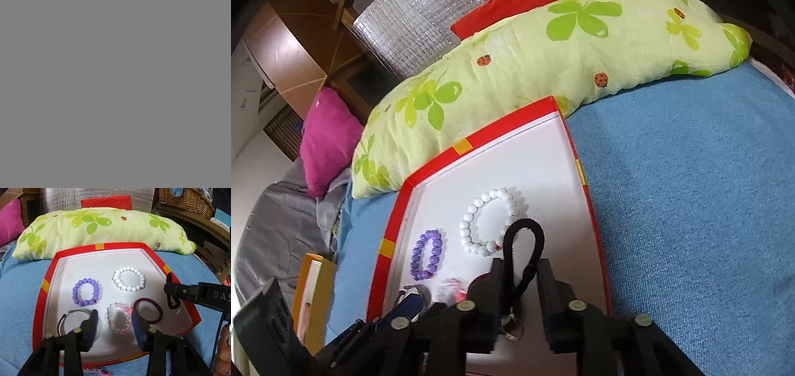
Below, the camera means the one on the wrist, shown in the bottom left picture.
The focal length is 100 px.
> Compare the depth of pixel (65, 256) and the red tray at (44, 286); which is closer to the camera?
The red tray at (44, 286)
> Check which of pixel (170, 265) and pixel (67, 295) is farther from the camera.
Pixel (170, 265)
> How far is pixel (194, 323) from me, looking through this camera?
Roughly 12.3 cm
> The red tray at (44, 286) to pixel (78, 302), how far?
Roughly 8.0 cm
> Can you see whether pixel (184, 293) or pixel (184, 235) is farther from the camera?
Pixel (184, 235)
